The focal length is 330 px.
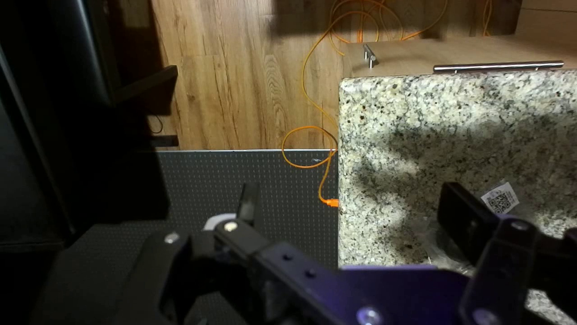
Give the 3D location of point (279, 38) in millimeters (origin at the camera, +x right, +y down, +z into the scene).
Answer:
(-44, -499, 1323)

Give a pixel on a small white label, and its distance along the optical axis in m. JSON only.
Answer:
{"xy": [500, 198], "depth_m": 0.544}

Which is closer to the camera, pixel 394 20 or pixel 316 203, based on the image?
pixel 394 20

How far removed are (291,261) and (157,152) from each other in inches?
65.25

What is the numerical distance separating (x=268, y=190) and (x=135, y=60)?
33.07 inches

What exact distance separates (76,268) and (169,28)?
158.4cm

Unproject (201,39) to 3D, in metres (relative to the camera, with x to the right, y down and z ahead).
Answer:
(-0.365, -0.506, 1.358)

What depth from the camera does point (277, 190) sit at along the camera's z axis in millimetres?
1653

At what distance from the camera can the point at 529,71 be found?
19.18 inches

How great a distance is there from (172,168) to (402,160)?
52.55 inches

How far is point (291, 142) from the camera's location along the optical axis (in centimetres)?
152.3

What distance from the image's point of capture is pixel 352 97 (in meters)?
0.523

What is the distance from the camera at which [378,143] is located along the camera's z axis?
0.551 m

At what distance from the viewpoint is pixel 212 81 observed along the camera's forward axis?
4.690ft

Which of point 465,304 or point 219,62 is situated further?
point 219,62

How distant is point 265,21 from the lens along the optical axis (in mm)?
1302

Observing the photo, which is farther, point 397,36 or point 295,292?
point 397,36

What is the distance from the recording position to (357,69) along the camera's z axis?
0.569 meters
